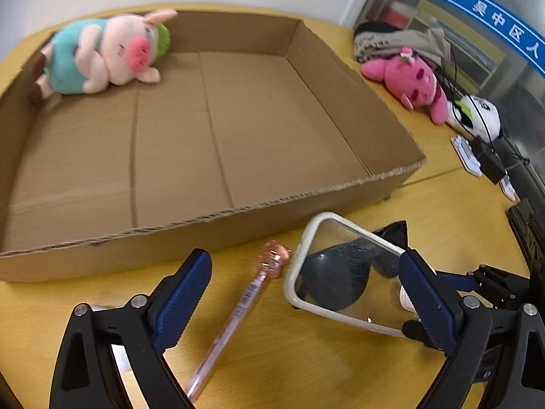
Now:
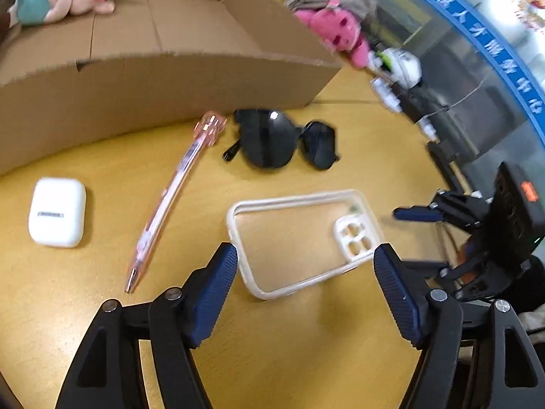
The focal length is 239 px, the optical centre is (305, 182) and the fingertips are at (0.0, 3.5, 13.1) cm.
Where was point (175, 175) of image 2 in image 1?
[228, 323]
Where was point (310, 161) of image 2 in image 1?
[385, 274]
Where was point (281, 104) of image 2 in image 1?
[359, 205]
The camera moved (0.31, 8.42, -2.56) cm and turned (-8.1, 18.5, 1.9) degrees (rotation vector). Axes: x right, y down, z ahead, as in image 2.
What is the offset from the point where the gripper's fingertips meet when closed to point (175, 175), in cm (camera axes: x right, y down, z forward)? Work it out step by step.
Match in image 1: (228, 323)
Lens distortion: too large to triangulate
Depth by eye ≈ 15.6 cm
Right of the camera ≈ -9.6 cm
Down from the camera ≈ -0.5 cm
From the fingertips = (right, down, depth) - fingertips = (-9.6, -0.5, 15.6) - (0.0, 3.5, 13.1) = (-9.6, -4.0, 2.5) cm
Would the fingertips close on that exact spot? no
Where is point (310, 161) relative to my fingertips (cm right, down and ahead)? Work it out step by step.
Match in image 1: (385, 274)
Lens distortion: too large to triangulate
Depth by eye ≈ 25.2 cm
Right of the camera = (x - centre x) * depth / focal length = (310 - 305) * 25.2 / 239 = 0.5 cm
Down from the camera = (y - centre y) * depth / focal length = (161 - 182) * 25.2 / 239 = -2.2 cm
From the fingertips = (right, down, depth) - fingertips = (0.5, -2.2, 25.2) - (0.0, 3.5, 13.1) = (0.5, -5.7, 12.1) cm
Would the fingertips close on that exact spot? no
